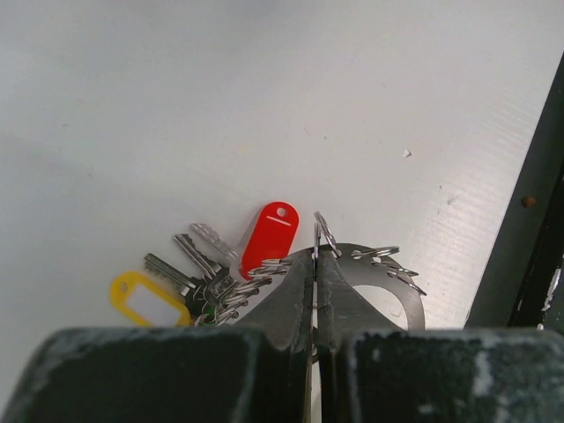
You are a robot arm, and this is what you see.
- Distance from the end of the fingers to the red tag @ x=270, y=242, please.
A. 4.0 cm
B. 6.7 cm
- B
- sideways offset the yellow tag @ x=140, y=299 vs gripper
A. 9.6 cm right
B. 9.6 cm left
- B
